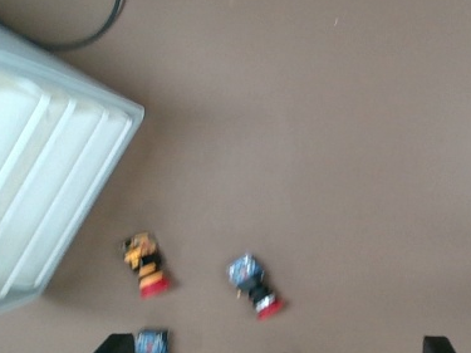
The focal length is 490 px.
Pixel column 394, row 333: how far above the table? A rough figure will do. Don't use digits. Zero centimetres
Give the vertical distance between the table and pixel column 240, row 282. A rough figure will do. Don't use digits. Three centimetres
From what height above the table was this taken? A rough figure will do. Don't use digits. Sixty-two centimetres
